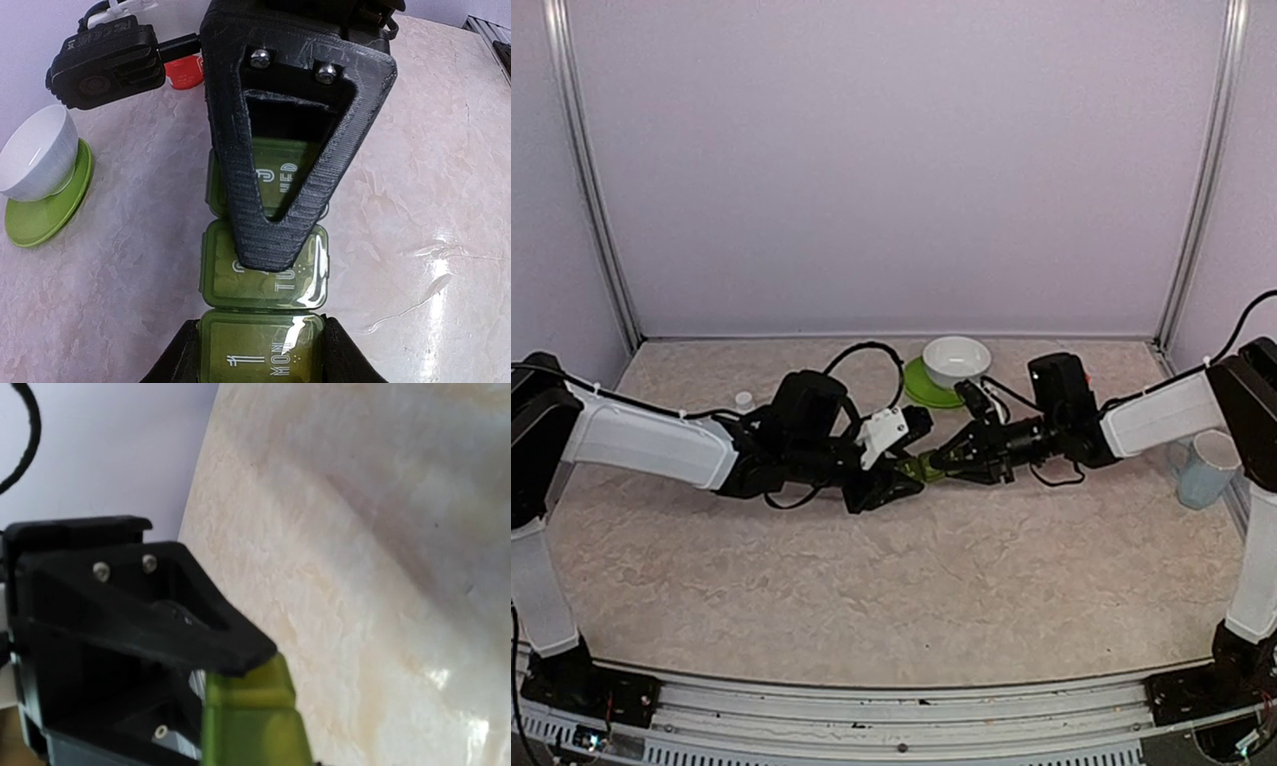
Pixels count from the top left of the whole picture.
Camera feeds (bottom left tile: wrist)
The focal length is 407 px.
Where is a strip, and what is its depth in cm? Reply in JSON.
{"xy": [248, 719], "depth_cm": 9.2}
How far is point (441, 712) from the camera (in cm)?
16.3
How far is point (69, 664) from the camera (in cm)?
14.2
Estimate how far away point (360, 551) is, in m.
0.234
